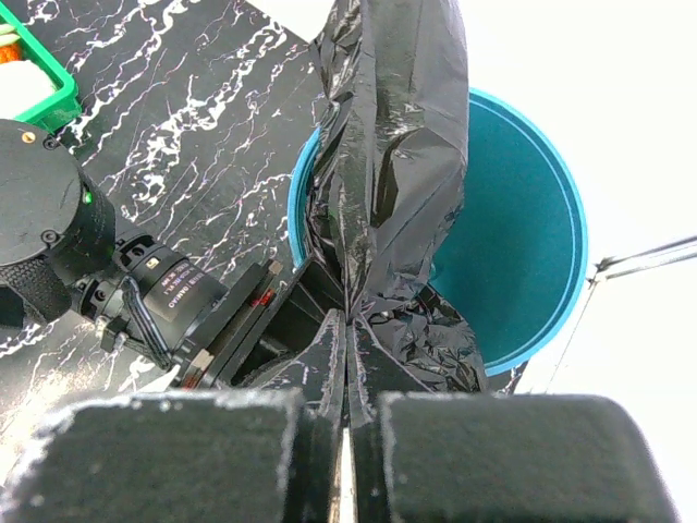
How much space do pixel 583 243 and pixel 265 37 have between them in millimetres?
556

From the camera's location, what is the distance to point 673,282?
0.559m

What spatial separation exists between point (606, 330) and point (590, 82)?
13.94 inches

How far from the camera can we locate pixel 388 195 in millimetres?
169

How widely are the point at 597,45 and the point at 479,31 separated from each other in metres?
0.126

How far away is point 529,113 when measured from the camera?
0.542 meters

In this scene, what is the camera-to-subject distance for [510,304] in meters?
0.406

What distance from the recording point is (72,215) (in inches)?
6.10

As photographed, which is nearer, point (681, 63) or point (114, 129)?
point (681, 63)

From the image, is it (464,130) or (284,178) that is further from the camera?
(284,178)

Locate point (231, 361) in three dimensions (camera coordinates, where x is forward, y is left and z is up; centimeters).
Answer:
(19.0, 5.4, -4.2)

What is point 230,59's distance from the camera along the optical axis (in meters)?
0.636

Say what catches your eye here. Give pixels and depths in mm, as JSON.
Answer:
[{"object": "bag", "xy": [392, 142], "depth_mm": 178}]

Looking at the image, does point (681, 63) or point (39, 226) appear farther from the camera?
point (681, 63)

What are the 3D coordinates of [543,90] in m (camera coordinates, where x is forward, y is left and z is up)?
(0.503, -0.227, 0.208)

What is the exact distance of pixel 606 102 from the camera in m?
0.471

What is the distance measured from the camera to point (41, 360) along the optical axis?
20.03 inches

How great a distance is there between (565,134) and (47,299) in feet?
1.854
